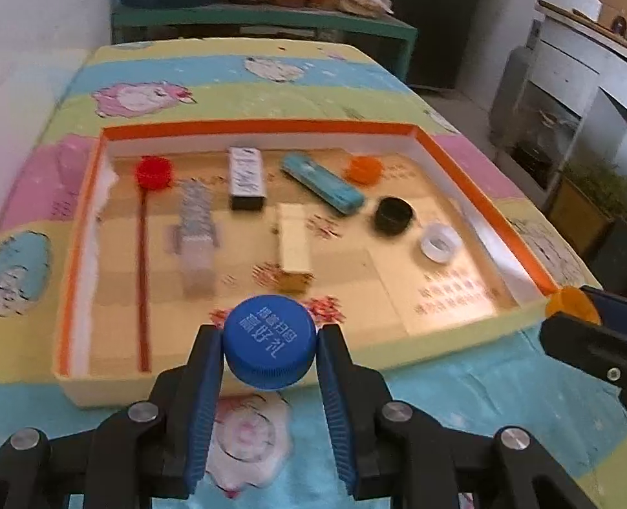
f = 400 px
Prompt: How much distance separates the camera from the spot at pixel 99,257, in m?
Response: approx. 0.226 meters

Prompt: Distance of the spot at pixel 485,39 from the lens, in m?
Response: approx. 1.938 meters

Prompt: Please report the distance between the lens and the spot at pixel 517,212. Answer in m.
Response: approx. 0.362 meters

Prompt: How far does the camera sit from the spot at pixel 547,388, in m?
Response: approx. 0.218 meters

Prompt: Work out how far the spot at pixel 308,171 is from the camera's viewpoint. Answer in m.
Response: approx. 0.313 meters

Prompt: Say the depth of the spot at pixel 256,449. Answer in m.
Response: approx. 0.168 meters

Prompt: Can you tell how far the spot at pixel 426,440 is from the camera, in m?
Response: approx. 0.073 meters

